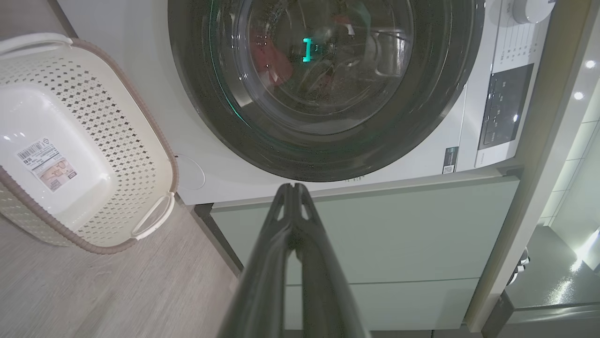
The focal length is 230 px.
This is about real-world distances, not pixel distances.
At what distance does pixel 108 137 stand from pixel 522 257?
3.548 ft

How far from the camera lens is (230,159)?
1.796ft

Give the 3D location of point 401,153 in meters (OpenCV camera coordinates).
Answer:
(0.196, -0.016, 0.440)

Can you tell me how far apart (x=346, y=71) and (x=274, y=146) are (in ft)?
0.654

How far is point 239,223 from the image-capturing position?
68.4cm

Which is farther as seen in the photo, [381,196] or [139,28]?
[381,196]

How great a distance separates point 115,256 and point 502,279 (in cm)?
102.2

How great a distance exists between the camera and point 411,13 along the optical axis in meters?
0.351

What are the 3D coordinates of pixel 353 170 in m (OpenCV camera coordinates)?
(0.110, 0.018, 0.472)

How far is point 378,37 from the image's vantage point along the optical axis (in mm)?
385

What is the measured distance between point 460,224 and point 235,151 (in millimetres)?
582

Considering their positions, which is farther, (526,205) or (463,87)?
(526,205)

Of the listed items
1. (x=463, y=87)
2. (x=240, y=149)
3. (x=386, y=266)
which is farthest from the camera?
(x=386, y=266)

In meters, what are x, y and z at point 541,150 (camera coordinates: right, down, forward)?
(0.485, -0.022, 0.440)

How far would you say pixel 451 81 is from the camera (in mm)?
372

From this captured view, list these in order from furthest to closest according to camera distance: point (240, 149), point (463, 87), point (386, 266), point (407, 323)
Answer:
point (407, 323), point (386, 266), point (240, 149), point (463, 87)

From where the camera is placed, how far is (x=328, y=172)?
48.3 centimetres

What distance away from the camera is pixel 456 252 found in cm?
64.2

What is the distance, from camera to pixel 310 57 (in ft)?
1.408

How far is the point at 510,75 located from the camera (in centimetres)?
39.3

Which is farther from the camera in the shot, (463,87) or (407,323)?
(407,323)

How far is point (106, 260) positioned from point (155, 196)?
0.170m

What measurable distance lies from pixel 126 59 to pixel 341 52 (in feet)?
1.383
